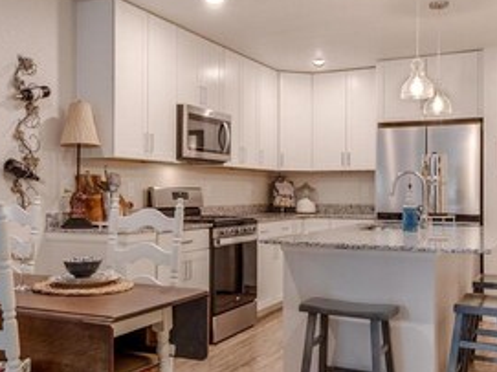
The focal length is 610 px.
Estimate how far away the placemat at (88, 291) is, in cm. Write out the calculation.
Endpoints: (30, 289), (134, 284)
Physical size ≈ 39.0 cm
Size in the image = √((134 - 30)² + (289 - 284)²) = 104 px
Depth = focal length · physical size / size in the image = 610 · 39.0 / 104 = 228.8 cm
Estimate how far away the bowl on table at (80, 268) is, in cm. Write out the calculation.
Endpoints: (63, 264), (101, 265)
Physical size ≈ 14.4 cm
Size in the image = √((101 - 63)² + (265 - 264)²) = 38 px
Depth = focal length · physical size / size in the image = 610 · 14.4 / 38 = 231.2 cm
